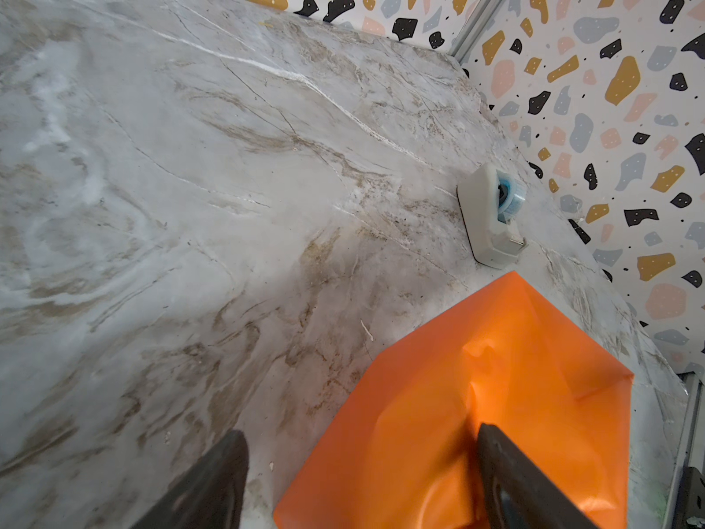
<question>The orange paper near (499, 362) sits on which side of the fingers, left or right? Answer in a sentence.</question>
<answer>With the gripper as reference, the orange paper near (499, 362) sits to the right.</answer>
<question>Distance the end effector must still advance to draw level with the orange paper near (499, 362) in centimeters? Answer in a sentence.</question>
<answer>The approach-axis offset between the TCP and the orange paper near (499, 362) is 2.4 centimetres.</answer>
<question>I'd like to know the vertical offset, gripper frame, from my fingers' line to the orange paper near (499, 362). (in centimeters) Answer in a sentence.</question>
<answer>Seen from the wrist camera, the orange paper near (499, 362) sits off the gripper axis vertically, at 0.9 centimetres up.</answer>
